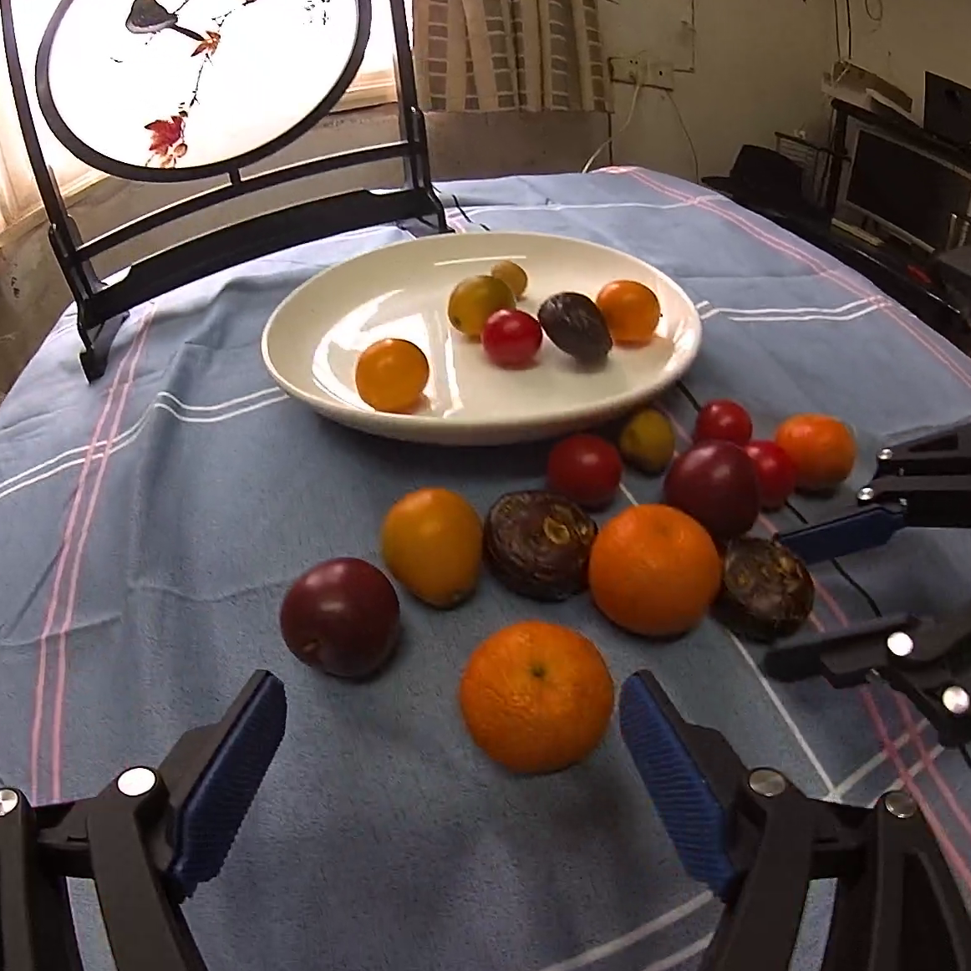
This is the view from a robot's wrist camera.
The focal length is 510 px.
what depth is the orange mandarin at (536, 696) at
Use centimetres. Round it. Format: JSON
=> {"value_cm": 13}
the depth at the blue striped tablecloth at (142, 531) (centimetres)? Round it. Format: JSON
=> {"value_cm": 20}
Which is nearer to the camera, would you say: the black stand or the yellow-orange tomato? Format: JSON
=> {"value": "yellow-orange tomato"}
To pick up the yellow-orange tomato, how wide is it across (centimetres)? Round it. Format: JSON
=> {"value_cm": 3}
Ignore everything else; how wide is the dark red plum (centimetres)? Round it. Format: JSON
=> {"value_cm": 4}
The bigger mandarin at (653, 569) or the white plate, which one's closer? Format: JSON
=> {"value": "bigger mandarin"}
